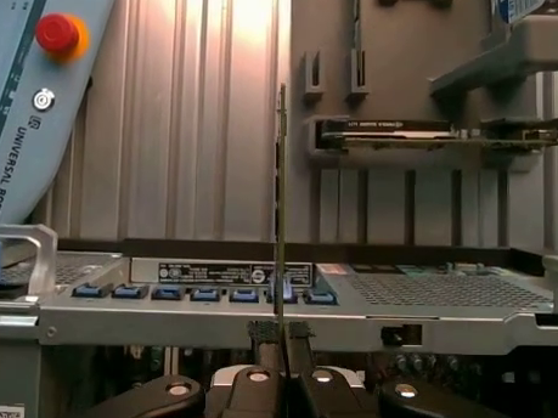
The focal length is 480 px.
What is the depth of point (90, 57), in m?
0.37
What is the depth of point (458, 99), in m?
0.40
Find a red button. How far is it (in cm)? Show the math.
Location: (57, 35)
Edges: (35, 34), (78, 34)
Size in pixels = 78 − 35 = 43 px
Real size ≈ 3.0 cm
Distance from the camera = focal length × real size / size in pixels = 480 × 3.0 / 43 = 33.5 cm
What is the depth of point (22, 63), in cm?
36.8
